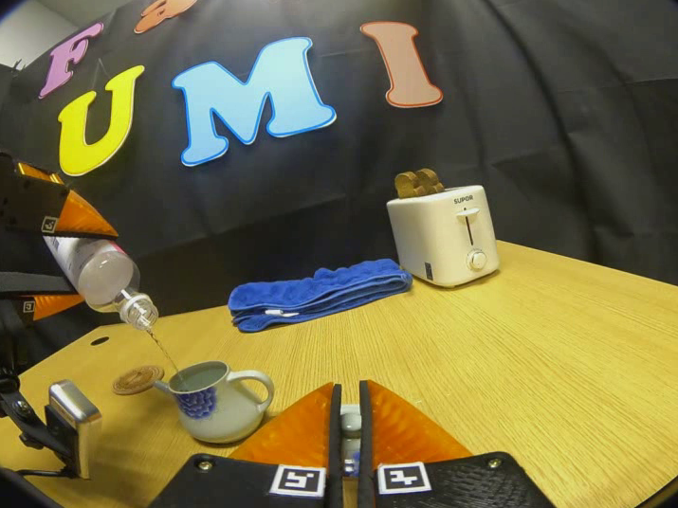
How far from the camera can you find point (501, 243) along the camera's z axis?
0.684 meters

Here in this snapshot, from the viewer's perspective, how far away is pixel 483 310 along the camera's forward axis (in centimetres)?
35.4

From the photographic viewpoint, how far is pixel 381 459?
0.245 feet

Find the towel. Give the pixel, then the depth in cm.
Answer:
(316,291), 55.9 cm

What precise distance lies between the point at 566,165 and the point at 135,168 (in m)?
1.051

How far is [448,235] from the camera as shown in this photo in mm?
446

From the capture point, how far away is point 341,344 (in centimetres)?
36.4

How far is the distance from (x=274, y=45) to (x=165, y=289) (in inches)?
30.28

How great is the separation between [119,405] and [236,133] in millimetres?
649

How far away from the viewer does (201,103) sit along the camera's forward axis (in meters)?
0.604

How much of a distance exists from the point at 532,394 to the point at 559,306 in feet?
0.581

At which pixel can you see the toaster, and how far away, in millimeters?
(443, 233), 448 millimeters

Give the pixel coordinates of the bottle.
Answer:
(103, 275)

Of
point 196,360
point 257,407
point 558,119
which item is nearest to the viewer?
point 257,407

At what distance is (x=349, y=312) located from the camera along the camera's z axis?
0.485m

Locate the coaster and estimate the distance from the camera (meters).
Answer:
(138, 378), 0.329 meters

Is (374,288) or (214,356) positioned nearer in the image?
(214,356)

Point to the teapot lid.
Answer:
[351,423]

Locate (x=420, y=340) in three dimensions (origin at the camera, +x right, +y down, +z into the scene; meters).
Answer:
(0.092, 0.112, 0.322)

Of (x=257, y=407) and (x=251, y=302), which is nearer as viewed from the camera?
(x=257, y=407)

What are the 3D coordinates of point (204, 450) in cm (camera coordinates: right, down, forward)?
(-11.3, 18.4, 18.2)

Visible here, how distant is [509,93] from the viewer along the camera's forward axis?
1.897ft
